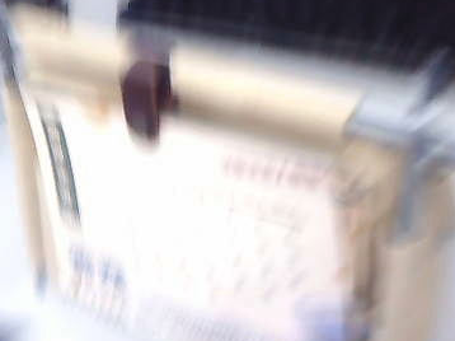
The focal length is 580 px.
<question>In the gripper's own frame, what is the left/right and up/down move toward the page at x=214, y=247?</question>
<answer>Go 0.2 inches to the right and 3.7 inches down.</answer>
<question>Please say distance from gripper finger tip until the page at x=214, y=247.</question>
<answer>The gap is 5.5 inches.</answer>
